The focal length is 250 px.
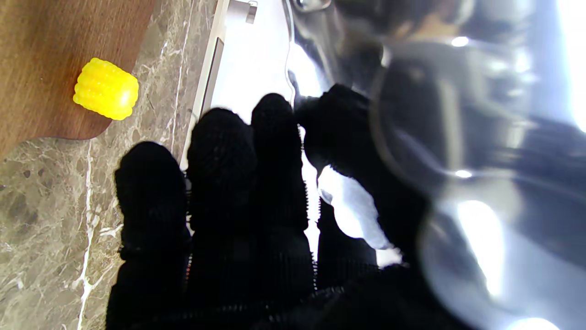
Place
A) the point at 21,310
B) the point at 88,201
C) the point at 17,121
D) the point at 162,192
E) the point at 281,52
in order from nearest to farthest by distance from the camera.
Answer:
the point at 162,192, the point at 17,121, the point at 21,310, the point at 88,201, the point at 281,52

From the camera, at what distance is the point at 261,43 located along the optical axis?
60.2 cm

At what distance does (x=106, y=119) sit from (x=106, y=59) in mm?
61

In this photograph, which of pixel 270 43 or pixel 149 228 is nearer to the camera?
pixel 149 228

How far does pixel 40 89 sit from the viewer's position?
188 mm

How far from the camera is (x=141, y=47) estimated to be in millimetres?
312

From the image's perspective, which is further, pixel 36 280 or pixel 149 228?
pixel 36 280

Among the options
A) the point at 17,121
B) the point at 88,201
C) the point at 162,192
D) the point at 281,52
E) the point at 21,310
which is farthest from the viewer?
the point at 281,52

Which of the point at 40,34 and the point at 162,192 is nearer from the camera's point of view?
the point at 162,192

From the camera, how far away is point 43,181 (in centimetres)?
21.9

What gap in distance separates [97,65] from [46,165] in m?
0.10

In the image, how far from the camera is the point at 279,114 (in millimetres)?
99

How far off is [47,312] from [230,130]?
32.4 centimetres

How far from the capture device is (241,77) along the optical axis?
1.975ft

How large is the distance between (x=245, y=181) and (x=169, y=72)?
1.245 ft

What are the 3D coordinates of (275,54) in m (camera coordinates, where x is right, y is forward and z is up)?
(-0.021, 0.597, 0.261)

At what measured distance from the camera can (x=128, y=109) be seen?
241mm

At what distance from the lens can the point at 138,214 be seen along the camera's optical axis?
0.08 metres

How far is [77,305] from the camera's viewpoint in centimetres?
29.0

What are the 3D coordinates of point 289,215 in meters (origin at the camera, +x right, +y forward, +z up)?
(0.002, 0.093, -0.019)

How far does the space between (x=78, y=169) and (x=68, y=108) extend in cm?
7.2

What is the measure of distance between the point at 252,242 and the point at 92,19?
261 millimetres

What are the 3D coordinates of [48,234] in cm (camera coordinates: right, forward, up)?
(-22.6, 23.6, -6.8)
